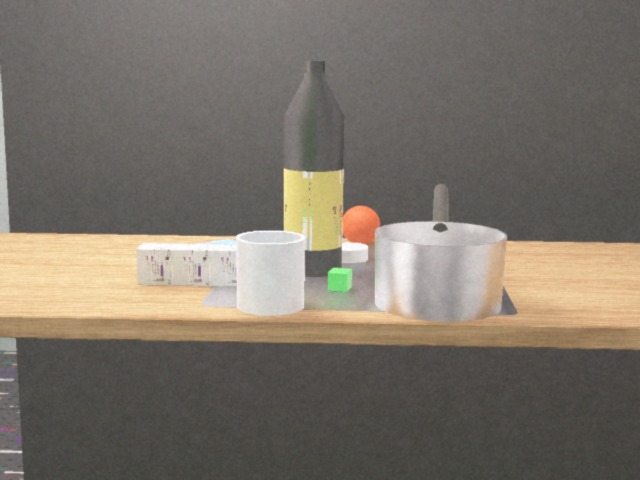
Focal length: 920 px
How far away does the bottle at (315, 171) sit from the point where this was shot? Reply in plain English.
1.3 meters.
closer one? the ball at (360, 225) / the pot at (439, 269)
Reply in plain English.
The closer one is the pot.
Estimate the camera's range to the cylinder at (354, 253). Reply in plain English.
Looks like 1.4 meters.
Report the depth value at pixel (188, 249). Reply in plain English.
Its depth is about 1.3 meters.
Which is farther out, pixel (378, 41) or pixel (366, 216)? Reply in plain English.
It would be pixel (378, 41).
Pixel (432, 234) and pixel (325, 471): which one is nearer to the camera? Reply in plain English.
Should be pixel (432, 234).
